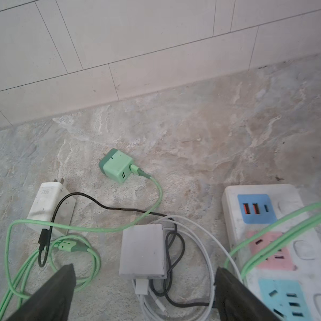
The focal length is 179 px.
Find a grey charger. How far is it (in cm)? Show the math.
Position in the image: (143, 250)
Opposite edges: (120, 251), (165, 251)
Apparent span = 165 - 120 = 45 px
Physical span: about 5.0 cm
Distance = focal length * physical span / apparent span = 179 * 5.0 / 45 = 19.9 cm
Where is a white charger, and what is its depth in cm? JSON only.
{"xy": [50, 208], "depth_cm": 23.0}
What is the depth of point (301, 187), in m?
0.24
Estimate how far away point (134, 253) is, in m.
0.20
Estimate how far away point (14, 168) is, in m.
0.37
